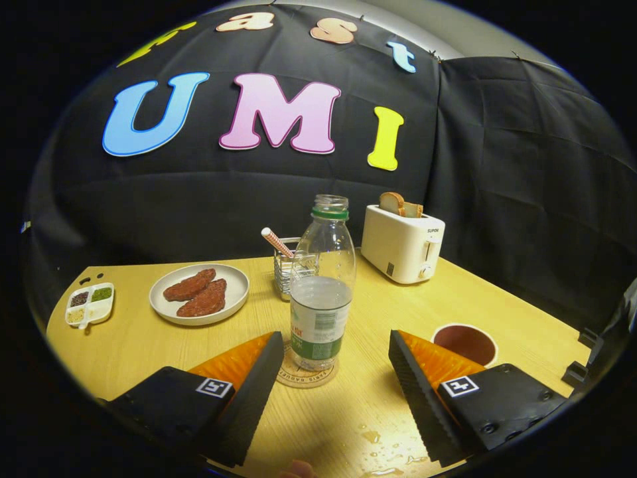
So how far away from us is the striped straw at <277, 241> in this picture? approx. 0.321 meters
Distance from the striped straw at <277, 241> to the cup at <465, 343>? approx. 0.298 meters
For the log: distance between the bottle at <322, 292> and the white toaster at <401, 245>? approx. 0.323 meters
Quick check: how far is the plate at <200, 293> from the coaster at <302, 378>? approx. 0.257 meters
